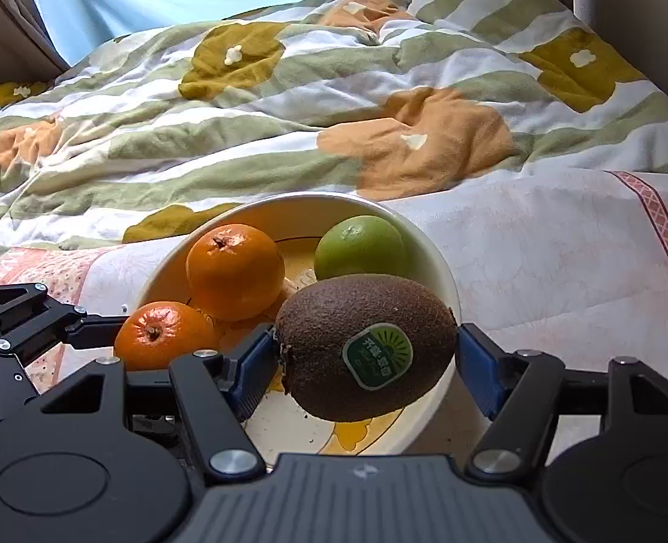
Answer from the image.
Operator: Compute the depth of the spot at (241, 481) in camera coordinates.
Robot: 59 millimeters
Operator: how far apart the spot at (523, 203) and the spot at (89, 8)
Robot: 1584 millimeters
Operator: How do the spot at (566, 267) and the spot at (388, 437) compare, which is closer to the camera?
Robot: The spot at (388, 437)
Operator: How far away does the spot at (122, 94) sit from the point where this was shot?
Robot: 915 millimeters
Operator: Next: depth of the spot at (168, 107) minus depth of the spot at (523, 203).
Robot: 539 millimeters
Operator: What distance separates the spot at (89, 8) from the camera?
Robot: 1189 millimeters
Operator: How far is the spot at (388, 437) from the spot at (241, 481)?
Robot: 157 millimeters
Operator: The spot at (168, 107) is how far from the spot at (122, 94)?
Robot: 191 millimeters
